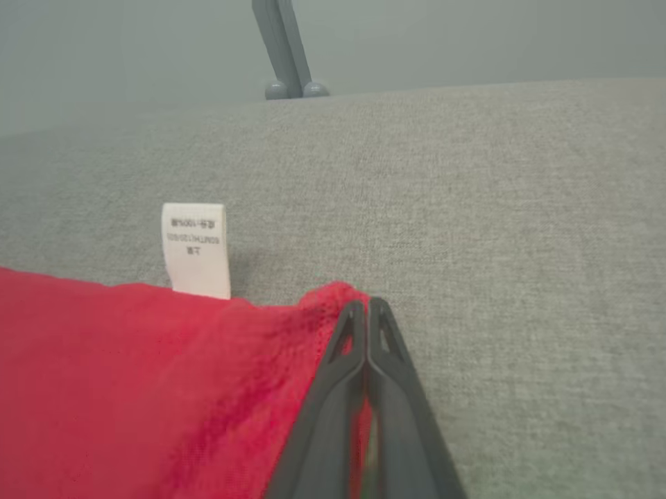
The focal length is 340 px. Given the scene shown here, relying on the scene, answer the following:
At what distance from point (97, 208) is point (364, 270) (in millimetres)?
144

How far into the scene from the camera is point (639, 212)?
4.75 inches

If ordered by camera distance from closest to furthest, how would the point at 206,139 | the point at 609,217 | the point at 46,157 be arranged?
the point at 609,217
the point at 206,139
the point at 46,157

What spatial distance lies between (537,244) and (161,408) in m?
0.131

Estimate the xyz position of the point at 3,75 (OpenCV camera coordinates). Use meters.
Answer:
(-0.587, -0.310, 0.644)

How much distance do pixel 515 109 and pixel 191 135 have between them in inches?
7.37

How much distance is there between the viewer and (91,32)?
1.810ft

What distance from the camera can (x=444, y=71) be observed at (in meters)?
0.467

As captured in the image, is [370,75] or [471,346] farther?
[370,75]

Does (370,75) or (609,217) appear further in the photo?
(370,75)

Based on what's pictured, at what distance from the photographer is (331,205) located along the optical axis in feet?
0.497

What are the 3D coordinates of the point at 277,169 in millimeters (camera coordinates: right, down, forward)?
(-28, -40, 177)

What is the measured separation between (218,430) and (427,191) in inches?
4.60

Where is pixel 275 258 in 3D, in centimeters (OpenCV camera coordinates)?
(-2.3, 0.4, 13.6)

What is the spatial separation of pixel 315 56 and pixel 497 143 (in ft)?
1.348

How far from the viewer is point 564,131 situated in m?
0.161

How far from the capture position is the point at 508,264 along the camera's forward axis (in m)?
0.115

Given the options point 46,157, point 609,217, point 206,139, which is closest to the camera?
point 609,217

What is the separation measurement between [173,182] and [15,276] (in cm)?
7.7

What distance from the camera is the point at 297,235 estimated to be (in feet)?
0.467

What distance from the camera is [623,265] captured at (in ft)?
0.352

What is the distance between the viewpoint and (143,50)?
55.6cm

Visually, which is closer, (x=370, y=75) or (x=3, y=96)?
(x=370, y=75)
